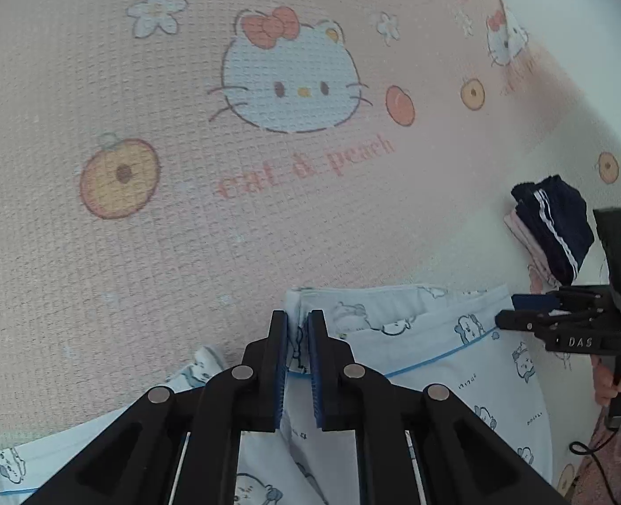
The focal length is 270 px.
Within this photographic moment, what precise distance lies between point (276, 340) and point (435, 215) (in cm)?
21.9

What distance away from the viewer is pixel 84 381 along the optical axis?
0.109 meters

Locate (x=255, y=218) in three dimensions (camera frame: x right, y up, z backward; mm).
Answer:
(-40, 25, -197)

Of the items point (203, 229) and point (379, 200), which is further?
point (379, 200)

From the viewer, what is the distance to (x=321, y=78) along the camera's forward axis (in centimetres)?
23.8

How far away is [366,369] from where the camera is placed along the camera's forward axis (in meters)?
0.079

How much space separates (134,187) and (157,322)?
96mm

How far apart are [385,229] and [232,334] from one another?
0.149m

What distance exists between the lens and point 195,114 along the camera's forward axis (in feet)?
0.583

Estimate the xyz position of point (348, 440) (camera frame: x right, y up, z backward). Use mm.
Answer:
(23, -106, -127)

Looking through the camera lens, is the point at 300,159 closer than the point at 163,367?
No

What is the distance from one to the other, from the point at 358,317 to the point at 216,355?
0.089 m

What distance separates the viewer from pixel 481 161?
337 millimetres

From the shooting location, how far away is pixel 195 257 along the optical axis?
6.73 inches

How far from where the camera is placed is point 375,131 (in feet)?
0.929

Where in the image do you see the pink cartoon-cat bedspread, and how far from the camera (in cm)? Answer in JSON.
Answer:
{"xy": [168, 264], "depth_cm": 16.2}

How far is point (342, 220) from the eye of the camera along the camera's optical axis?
220mm
